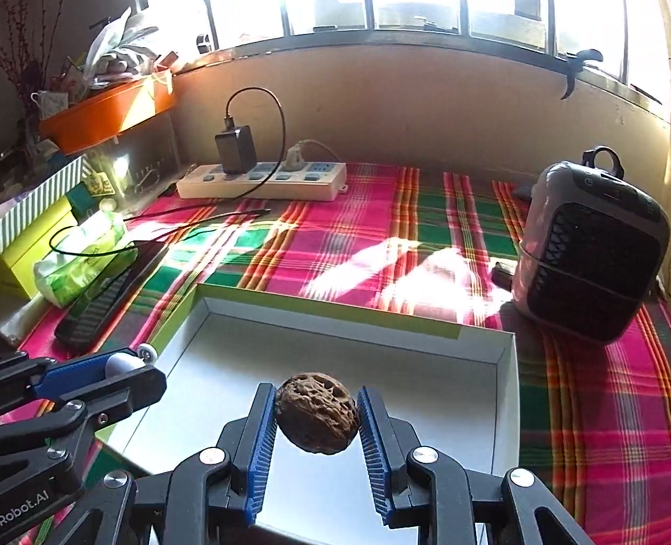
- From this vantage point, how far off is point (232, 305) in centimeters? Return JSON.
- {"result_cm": 25.1}
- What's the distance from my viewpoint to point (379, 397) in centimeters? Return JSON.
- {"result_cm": 10.4}
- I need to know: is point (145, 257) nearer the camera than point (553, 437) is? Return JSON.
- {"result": false}
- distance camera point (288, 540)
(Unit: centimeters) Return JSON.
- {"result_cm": 13.1}
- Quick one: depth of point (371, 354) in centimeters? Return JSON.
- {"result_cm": 22.5}
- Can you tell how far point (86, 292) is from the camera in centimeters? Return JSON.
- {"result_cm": 29.7}
